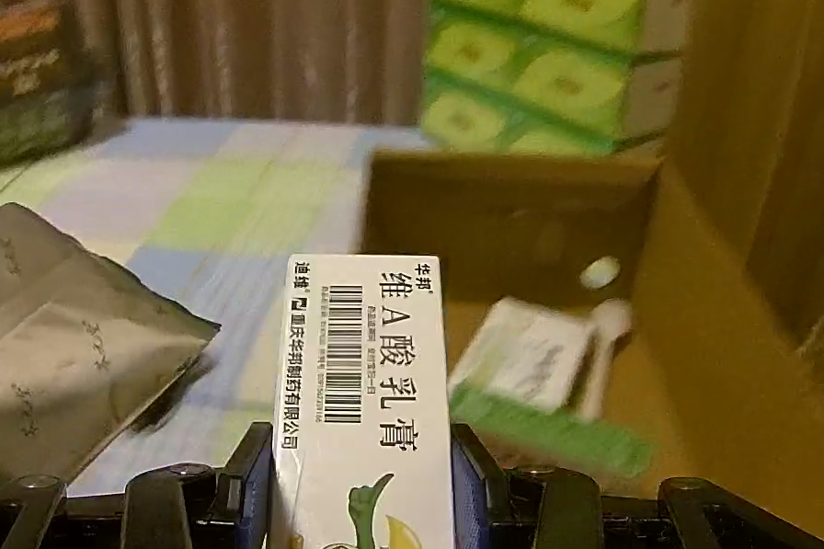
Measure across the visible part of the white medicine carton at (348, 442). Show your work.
Real span ≈ 3.5 cm
Edge pixels: (272, 443), (450, 441)
Apparent span = √((450 - 272)² + (443 - 441)²) = 178 px
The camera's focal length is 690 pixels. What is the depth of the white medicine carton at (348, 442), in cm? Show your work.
Distance = focal length · real span / apparent span = 690 · 3.5 / 178 = 13.6 cm
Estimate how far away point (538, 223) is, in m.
0.481
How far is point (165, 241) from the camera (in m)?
0.609
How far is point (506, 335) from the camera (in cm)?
45.8
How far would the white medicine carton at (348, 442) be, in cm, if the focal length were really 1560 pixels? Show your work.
Distance = focal length · real span / apparent span = 1560 · 3.5 / 178 = 30.7 cm
